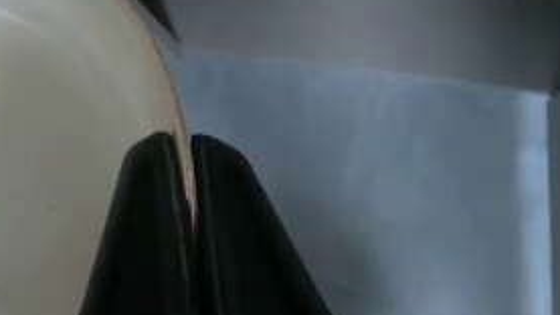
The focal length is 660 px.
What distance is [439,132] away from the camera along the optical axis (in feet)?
2.51

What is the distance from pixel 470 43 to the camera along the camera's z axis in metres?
0.66

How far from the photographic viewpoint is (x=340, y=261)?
77.2 centimetres

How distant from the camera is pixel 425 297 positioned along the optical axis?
0.76 meters

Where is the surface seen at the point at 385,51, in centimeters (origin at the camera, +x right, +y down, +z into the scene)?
(9.5, -10.1, 66.8)

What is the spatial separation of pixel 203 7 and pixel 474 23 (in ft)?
0.85

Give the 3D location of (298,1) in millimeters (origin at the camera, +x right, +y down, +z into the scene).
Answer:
(14, -153, 671)

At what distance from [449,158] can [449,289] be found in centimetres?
14.1

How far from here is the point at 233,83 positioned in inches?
31.13

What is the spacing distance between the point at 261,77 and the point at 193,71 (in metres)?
0.09

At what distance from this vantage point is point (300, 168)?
77.6 centimetres

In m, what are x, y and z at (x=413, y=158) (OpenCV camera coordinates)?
(0.139, 0.002, 0.766)

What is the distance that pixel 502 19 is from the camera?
2.165 feet

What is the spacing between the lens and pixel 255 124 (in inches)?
30.88

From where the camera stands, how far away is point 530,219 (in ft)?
2.47
